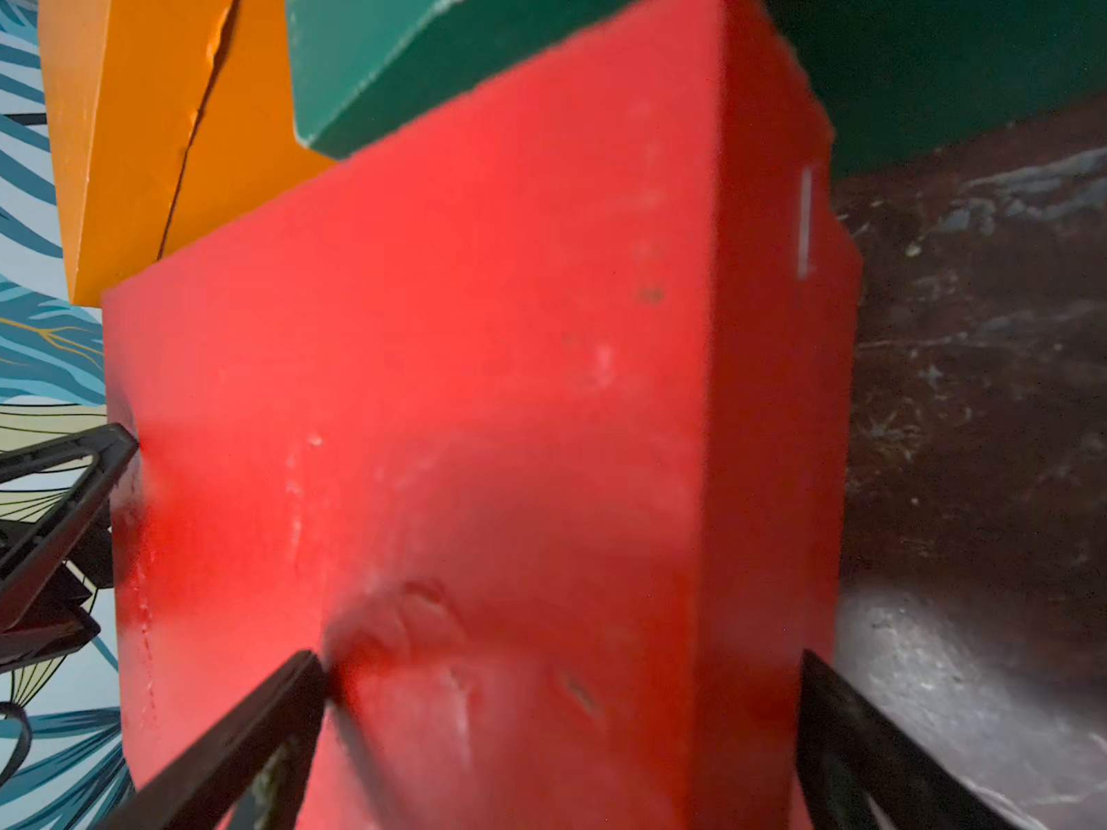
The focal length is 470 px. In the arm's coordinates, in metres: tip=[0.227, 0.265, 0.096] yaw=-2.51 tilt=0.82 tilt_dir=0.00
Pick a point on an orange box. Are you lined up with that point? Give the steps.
Orange box: at (167, 79)
Spot straight below the gripper: (552, 674)
Error right in the image ≈ -0.232 m
Error up in the image ≈ 0.197 m
Image right, in the arm's axes = (cos(yaw), sin(yaw)) = (cos(-2.51), sin(-2.51)) = (-0.807, -0.590)
Image up, in the arm's axes = (-sin(yaw), cos(yaw)) = (0.590, -0.807)
Move = error right * image right + error up * image up = -0.232 * (-0.807, -0.590) + 0.197 * (0.590, -0.807) = (0.303, -0.022) m
New position = tip + move = (0.227, 0.265) + (0.303, -0.022) = (0.530, 0.243) m
Length of the move = sqrt(0.303^2 + (-0.022)^2) = 0.304 m
Lined up (within 0.02 m)? 0.304 >= 0.02, so no
